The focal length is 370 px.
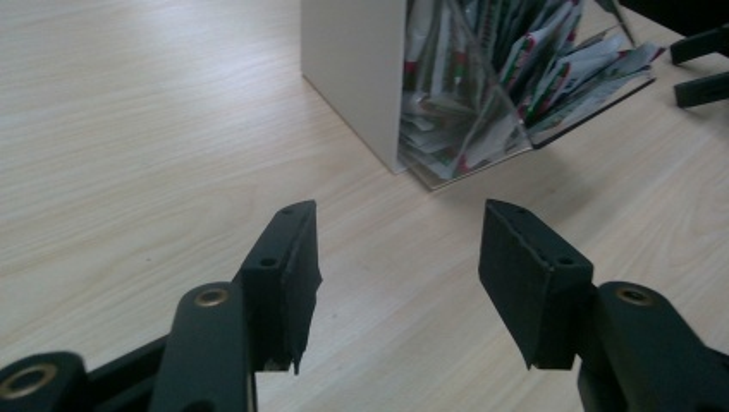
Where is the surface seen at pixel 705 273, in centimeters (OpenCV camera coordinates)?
(21.4, 4.3, 23.1)

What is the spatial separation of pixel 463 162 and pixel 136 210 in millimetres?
180

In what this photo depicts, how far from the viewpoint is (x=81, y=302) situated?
6.59 inches

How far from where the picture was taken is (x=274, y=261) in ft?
0.24

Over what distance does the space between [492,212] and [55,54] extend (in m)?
0.33

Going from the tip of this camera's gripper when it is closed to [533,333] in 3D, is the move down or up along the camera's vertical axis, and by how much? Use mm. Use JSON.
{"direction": "down", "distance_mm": 20}

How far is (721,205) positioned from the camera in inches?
10.73

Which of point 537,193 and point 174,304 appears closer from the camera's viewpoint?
point 174,304

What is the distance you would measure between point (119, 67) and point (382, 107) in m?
0.20

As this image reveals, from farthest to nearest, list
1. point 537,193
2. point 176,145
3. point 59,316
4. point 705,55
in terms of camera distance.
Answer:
point 705,55 → point 537,193 → point 176,145 → point 59,316

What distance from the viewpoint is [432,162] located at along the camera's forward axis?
22.8 centimetres

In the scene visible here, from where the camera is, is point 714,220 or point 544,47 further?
point 714,220

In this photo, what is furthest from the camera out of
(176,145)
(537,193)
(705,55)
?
(705,55)

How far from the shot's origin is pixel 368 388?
0.16 meters

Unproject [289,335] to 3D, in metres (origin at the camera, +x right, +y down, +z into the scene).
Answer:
(-0.015, 0.026, 0.074)

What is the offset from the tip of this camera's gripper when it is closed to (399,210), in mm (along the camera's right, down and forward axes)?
(12, -4, 115)

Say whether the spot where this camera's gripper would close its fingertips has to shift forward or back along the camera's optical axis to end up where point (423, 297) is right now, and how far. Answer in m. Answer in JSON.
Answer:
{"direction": "forward", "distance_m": 0.082}

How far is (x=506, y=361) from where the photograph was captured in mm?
181

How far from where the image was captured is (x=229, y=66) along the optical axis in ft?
0.95

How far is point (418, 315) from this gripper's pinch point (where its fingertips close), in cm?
9.2

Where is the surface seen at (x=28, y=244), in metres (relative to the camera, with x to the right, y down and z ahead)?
(-0.163, 0.019, 0.179)

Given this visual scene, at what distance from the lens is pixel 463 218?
230 millimetres

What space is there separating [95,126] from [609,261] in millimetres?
329

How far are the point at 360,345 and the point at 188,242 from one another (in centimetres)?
10.3

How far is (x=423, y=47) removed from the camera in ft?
0.64

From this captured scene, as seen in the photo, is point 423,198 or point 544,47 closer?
point 544,47

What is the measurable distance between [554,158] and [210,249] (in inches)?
9.65
